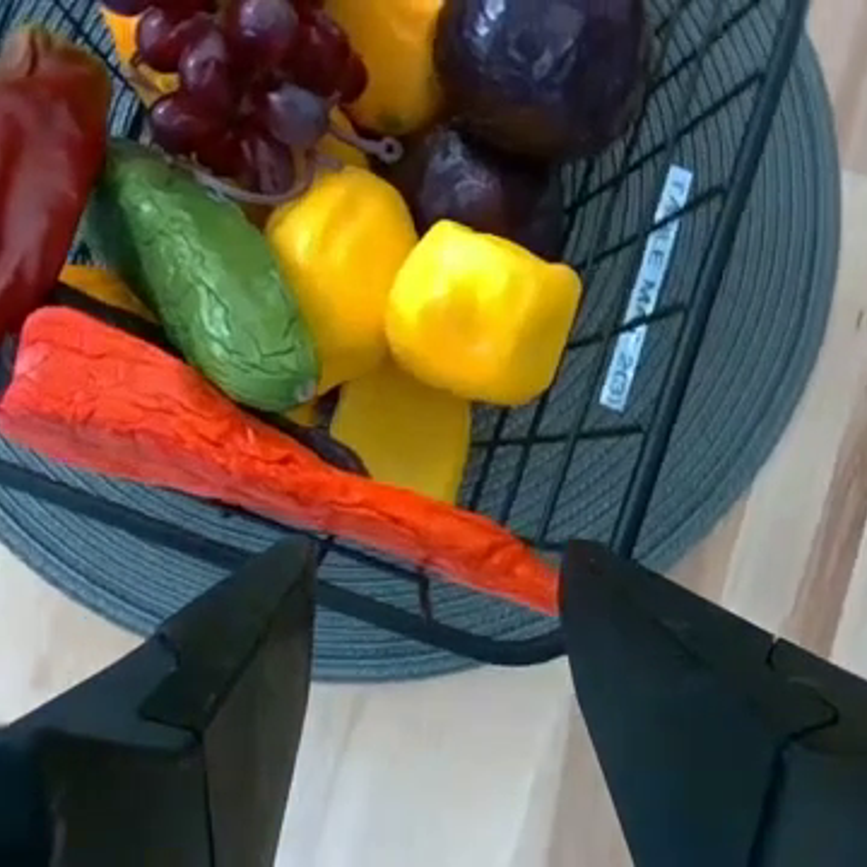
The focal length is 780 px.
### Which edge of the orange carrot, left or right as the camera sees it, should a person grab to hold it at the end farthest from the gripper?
left

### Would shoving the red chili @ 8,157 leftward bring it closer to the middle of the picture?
no

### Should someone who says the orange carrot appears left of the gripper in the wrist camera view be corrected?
no

